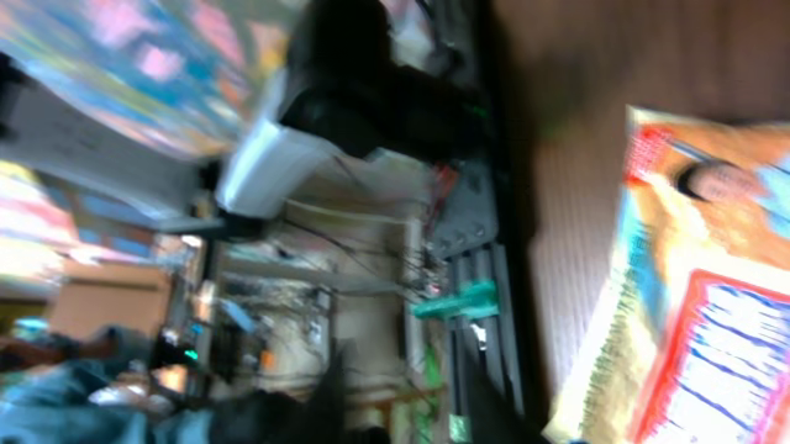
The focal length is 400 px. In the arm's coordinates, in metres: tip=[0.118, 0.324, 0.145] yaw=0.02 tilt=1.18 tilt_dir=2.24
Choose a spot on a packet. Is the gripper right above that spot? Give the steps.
Packet: at (679, 380)
Spot straight below the gripper: (686, 380)
Gap right in the image ≈ -0.003 m
Gap up in the image ≈ 0.000 m
Image right, in the arm's axes = (cos(yaw), sin(yaw)) = (cos(0.02), sin(0.02)) = (1.000, 0.020)
Image up, in the arm's axes = (-sin(yaw), cos(yaw)) = (-0.020, 1.000)
Move = gap right × image right + gap up × image up = -0.003 × (1.000, 0.020) + 0.000 × (-0.020, 1.000) = (-0.003, 0.000) m
Goal = tip + move = (0.118, 0.324) + (-0.003, 0.000) = (0.115, 0.324) m
Length of the move = √((-0.003)² + 0.000²) = 0.003 m
Lined up (within 0.02 m)? 0.003 < 0.02, so yes
